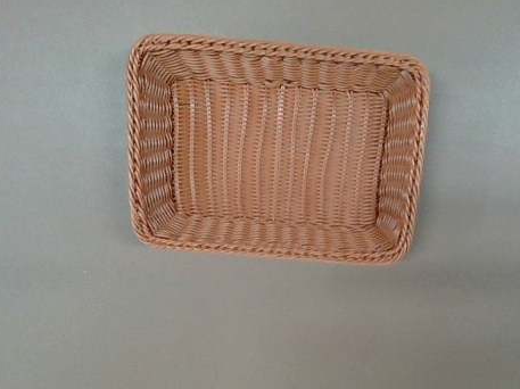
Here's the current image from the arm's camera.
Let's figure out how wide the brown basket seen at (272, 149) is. 24.4 cm.
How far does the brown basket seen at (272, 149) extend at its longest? 34.3 cm.
